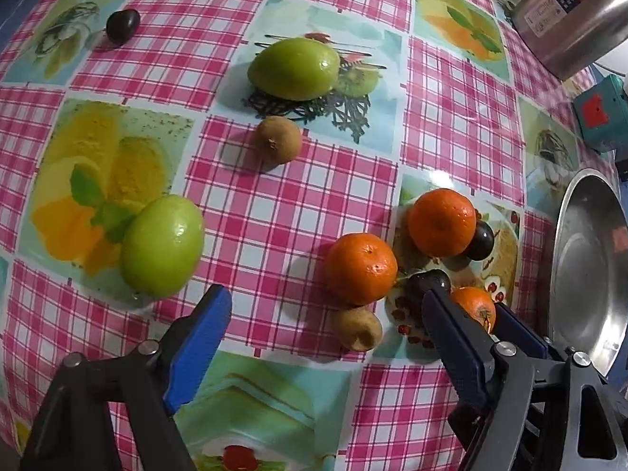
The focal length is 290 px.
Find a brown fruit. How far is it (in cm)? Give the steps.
Pixel: (359, 328)
Opposite edges: (334, 333), (382, 327)
Size in the image = √((382 − 334)² + (333 − 327)²) = 48 px
Physical size ≈ 2.3 cm
Depth = focal length × physical size / size in the image = 290 × 2.3 / 48 = 13.9 cm
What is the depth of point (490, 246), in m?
0.163
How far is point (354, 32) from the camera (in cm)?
19.5
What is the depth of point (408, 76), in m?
0.196
